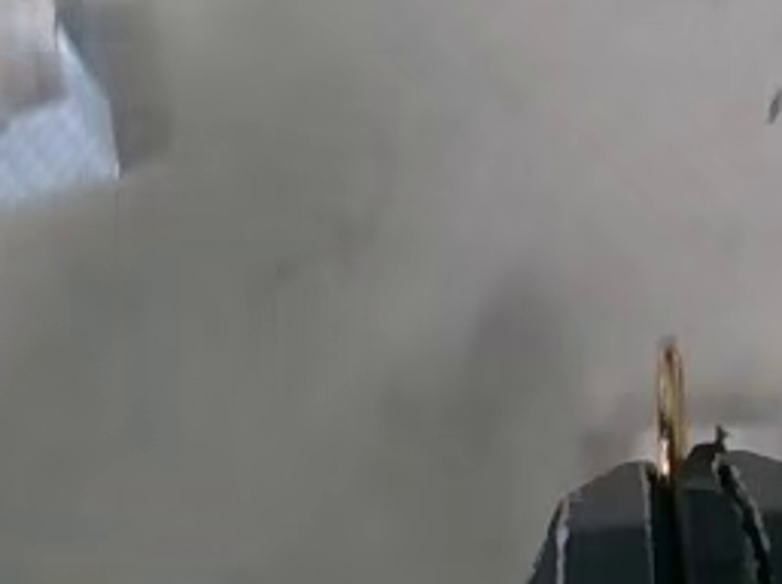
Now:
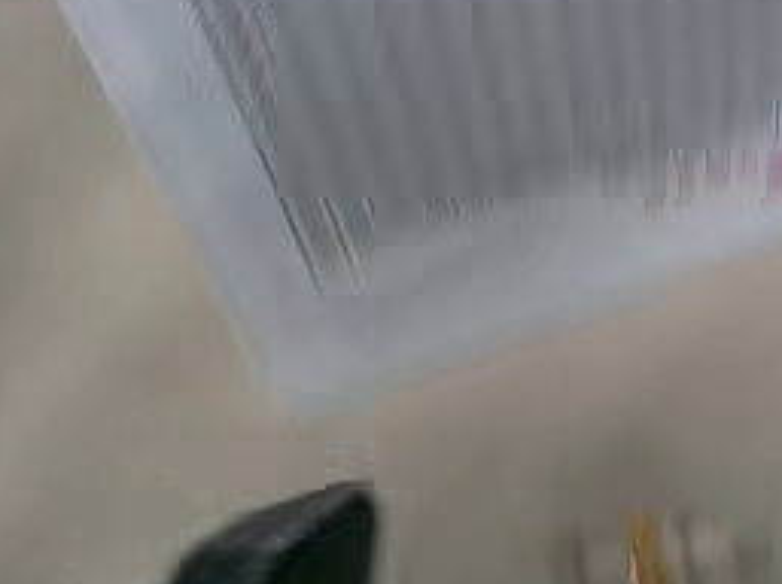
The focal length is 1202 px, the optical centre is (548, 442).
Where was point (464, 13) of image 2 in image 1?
out of view
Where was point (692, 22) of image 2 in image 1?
out of view
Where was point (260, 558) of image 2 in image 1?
on the gripper
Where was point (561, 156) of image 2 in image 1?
out of view
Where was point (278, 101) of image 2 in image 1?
out of view
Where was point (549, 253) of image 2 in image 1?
out of view
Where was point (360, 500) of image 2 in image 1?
on the gripper
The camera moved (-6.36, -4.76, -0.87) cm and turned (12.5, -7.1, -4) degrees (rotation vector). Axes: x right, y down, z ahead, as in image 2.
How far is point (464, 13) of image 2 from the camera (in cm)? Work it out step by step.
Same point in image 1: out of view, so can't triangulate
Depth by eye ≈ 17.4 cm
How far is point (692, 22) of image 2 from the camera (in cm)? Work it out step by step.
Same point in image 1: out of view, so can't triangulate
Depth by eye ≈ 18.7 cm
